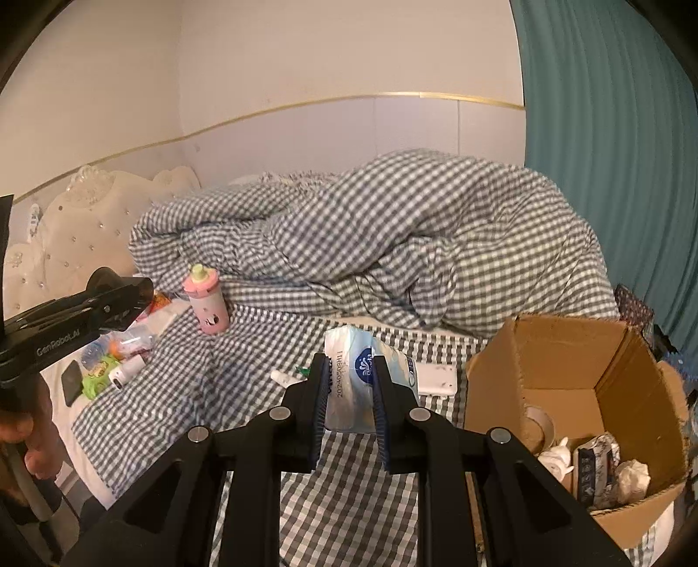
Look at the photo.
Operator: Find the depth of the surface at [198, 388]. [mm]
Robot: 422 millimeters
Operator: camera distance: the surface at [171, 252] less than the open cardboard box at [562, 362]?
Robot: No
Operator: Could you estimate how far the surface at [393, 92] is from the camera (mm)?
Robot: 998 millimeters
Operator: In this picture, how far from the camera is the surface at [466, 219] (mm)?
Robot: 481 millimeters
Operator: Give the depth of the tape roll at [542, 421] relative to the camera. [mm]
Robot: 290 millimeters
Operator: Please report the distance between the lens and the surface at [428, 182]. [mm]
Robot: 440 millimeters
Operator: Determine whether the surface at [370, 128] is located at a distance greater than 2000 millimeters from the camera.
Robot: No
